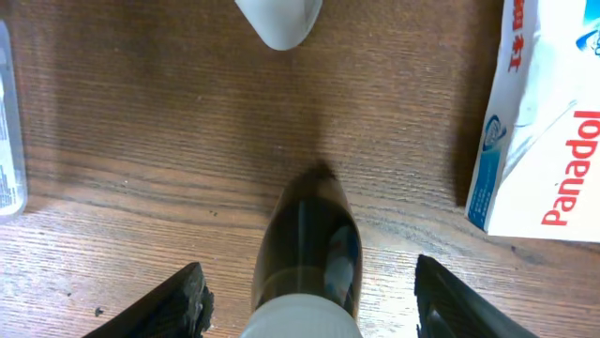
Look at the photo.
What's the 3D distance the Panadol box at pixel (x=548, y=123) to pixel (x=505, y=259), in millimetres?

roughly 80 millimetres

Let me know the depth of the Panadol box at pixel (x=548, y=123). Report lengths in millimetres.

roughly 114 millimetres

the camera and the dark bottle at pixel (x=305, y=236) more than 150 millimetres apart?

no

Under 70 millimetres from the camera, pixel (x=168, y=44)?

no

